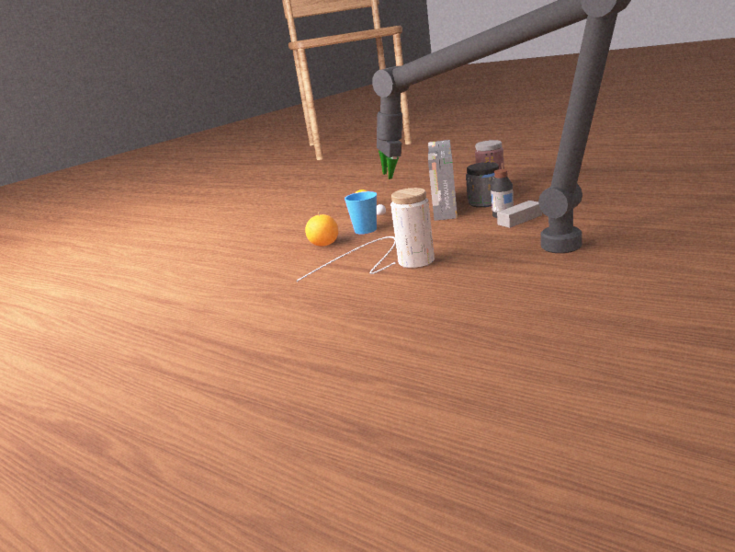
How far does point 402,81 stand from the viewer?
130.7cm

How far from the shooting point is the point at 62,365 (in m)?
1.030

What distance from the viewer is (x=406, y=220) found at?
1.162m

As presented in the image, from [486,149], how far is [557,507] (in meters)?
1.168

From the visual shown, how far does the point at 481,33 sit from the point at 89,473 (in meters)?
1.004

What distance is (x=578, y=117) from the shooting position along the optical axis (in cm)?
105.8

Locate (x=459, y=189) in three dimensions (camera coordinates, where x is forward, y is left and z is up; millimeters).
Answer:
(1714, -270, 254)

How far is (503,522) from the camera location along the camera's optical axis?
580mm

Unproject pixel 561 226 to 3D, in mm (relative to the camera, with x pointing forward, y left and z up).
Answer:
(1165, -386, 98)

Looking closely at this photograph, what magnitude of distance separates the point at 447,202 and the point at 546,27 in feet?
1.648

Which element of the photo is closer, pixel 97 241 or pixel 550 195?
pixel 550 195

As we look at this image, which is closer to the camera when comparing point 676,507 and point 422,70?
point 676,507

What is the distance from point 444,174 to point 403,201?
317 mm

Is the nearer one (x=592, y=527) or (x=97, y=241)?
(x=592, y=527)

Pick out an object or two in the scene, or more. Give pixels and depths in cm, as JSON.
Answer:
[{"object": "jar", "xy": [412, 227], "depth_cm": 116.6}, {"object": "bottle", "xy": [501, 192], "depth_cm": 139.7}, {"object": "block", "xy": [518, 213], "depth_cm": 135.5}, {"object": "box", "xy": [442, 180], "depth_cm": 143.4}]

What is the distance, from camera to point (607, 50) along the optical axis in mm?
1002

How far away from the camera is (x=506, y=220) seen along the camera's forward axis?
4.433 ft

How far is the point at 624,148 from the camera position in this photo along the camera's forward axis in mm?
1878
